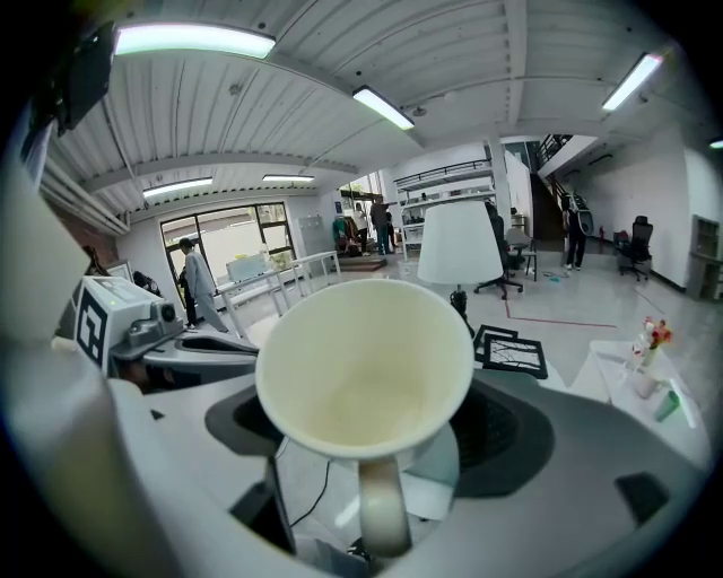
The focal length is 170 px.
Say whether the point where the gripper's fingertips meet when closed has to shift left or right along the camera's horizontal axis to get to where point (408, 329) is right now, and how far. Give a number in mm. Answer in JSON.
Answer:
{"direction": "right", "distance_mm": 30}

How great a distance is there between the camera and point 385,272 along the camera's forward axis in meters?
3.762

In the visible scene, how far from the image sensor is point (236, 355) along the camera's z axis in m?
0.113

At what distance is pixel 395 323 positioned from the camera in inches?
3.57

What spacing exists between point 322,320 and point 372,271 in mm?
4066

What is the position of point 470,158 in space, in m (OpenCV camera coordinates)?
(2.526, -3.132, 3.144)

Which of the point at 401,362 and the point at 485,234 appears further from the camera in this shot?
the point at 485,234

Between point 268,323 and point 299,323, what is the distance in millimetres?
2895

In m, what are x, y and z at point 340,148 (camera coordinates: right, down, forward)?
(-0.511, -2.861, 2.900)

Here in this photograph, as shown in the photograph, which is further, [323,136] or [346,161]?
[346,161]

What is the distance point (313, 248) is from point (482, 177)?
4.606 m

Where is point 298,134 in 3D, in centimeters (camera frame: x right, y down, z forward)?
(-111.5, -256.5, 217.3)

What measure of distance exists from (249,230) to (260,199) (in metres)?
0.968

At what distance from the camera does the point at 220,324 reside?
6.989 feet

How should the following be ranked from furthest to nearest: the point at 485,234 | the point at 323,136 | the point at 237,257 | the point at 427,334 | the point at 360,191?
the point at 360,191 > the point at 323,136 > the point at 237,257 > the point at 485,234 > the point at 427,334

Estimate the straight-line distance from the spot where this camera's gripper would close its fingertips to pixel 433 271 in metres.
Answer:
0.311

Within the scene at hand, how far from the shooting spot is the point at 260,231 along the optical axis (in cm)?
424.3

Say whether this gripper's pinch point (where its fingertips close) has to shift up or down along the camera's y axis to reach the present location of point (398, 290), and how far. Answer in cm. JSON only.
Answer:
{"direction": "up", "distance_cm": 5.2}

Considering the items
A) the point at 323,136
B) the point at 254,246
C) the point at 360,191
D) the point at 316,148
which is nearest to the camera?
the point at 323,136

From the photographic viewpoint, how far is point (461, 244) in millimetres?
315

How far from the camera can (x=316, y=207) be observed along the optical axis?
5.191 metres

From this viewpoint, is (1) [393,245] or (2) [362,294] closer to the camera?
(2) [362,294]

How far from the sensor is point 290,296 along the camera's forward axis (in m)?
3.404

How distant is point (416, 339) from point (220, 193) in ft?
17.553

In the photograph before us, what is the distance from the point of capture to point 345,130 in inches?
91.67

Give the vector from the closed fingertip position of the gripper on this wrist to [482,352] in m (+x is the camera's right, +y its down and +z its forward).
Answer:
(0.292, 0.104, 0.248)

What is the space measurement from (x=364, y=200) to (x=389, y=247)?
189.7 cm
